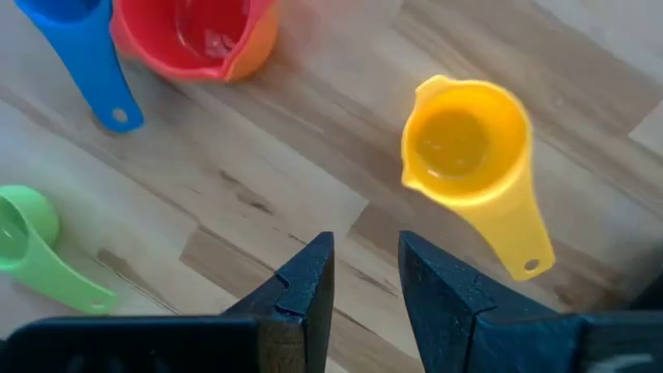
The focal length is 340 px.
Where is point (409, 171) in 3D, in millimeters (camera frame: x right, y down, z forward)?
(43, -10, 202)

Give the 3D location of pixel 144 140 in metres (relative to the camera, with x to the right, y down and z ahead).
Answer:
(-0.150, -0.037, 0.260)

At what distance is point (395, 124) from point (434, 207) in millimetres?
66

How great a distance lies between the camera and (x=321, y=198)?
0.25 m

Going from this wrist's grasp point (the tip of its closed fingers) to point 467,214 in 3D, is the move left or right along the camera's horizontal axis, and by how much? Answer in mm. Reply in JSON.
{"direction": "right", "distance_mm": 68}

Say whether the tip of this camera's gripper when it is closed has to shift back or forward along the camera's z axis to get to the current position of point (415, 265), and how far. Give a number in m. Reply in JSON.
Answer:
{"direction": "back", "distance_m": 0.022}

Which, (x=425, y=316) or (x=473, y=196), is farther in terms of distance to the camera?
(x=473, y=196)

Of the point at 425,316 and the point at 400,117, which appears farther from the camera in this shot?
the point at 400,117

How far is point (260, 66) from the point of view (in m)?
0.24

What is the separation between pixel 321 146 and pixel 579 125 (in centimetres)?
17.3

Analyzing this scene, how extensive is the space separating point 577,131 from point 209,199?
0.874 ft

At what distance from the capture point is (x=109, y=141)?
264mm

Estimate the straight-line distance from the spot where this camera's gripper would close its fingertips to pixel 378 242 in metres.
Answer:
0.15

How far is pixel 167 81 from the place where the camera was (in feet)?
0.81

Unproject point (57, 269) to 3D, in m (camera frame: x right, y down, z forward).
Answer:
(-0.218, 0.064, 0.259)

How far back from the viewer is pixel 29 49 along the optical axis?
0.26 meters

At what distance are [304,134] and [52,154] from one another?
0.698ft

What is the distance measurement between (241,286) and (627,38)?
31.8 centimetres

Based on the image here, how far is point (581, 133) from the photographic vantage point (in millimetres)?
219

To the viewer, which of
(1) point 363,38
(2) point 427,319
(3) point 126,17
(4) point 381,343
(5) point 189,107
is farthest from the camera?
(4) point 381,343

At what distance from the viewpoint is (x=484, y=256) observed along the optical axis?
0.805ft

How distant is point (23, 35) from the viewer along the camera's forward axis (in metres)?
0.26

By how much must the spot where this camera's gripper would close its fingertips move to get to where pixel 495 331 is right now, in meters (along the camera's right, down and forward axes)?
(0.015, 0.004, -0.056)

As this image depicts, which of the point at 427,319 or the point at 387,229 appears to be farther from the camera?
the point at 387,229

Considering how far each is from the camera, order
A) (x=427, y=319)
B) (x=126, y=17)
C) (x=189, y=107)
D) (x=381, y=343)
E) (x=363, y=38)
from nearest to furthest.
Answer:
1. (x=427, y=319)
2. (x=126, y=17)
3. (x=363, y=38)
4. (x=189, y=107)
5. (x=381, y=343)

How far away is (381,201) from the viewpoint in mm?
246

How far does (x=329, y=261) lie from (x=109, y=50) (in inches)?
8.25
